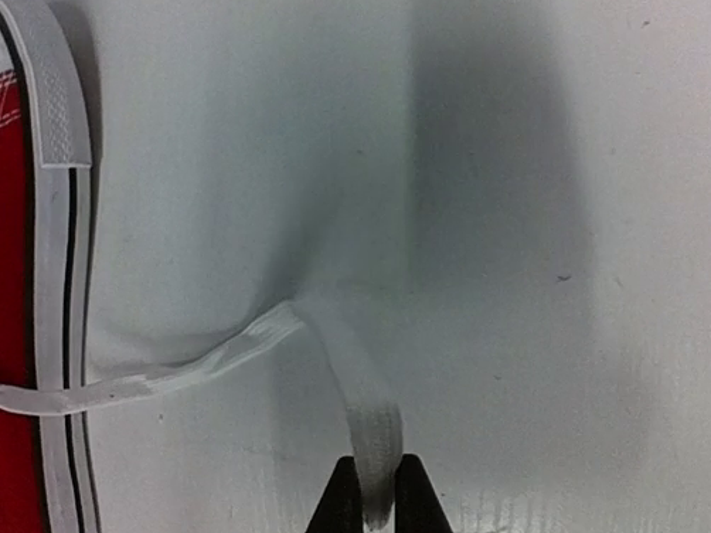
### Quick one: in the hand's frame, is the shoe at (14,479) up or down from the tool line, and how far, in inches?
down 1.6

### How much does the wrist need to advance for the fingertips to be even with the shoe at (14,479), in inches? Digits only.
0.2

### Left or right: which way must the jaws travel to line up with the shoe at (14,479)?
left

